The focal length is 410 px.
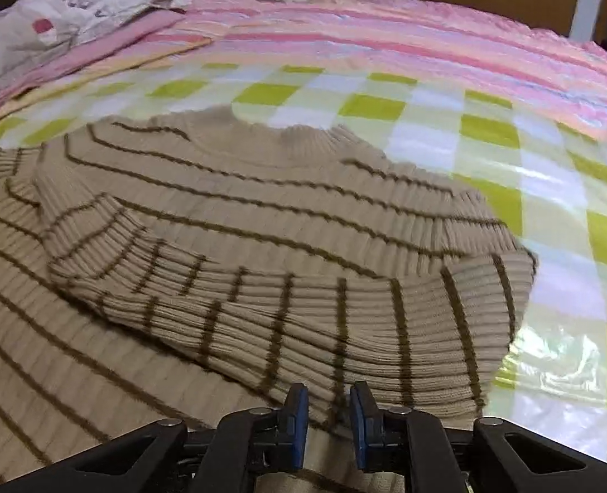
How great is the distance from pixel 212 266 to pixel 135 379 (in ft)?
0.23

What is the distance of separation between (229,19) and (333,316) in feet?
2.60

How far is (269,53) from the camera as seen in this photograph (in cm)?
54.0

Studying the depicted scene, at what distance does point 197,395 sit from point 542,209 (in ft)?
0.81

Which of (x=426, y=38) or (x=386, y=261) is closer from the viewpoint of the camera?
(x=386, y=261)

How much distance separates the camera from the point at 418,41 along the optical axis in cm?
59.5

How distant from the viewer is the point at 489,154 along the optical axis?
11.86 inches

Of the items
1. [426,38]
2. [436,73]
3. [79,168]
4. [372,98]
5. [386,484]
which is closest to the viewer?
[386,484]

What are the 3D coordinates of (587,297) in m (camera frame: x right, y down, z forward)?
(0.163, 0.026, 0.198)

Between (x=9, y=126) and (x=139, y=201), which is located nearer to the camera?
(x=139, y=201)

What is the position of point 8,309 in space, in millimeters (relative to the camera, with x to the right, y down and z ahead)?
(-175, 32, 198)

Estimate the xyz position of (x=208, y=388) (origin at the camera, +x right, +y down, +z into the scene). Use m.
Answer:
(-0.040, 0.058, 0.162)

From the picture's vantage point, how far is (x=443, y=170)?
28.4 cm

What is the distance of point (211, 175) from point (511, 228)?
0.654ft

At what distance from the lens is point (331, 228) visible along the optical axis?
0.756 ft

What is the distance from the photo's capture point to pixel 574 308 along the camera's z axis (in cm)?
19.3

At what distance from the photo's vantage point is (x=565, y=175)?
0.29 m

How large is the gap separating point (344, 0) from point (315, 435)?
1.02 meters

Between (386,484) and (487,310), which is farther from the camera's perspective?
(487,310)

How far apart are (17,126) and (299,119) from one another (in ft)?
1.18

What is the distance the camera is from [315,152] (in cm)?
28.7

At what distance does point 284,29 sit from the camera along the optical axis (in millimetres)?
667

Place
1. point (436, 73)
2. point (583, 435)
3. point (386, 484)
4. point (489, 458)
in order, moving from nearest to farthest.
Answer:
1. point (489, 458)
2. point (386, 484)
3. point (583, 435)
4. point (436, 73)
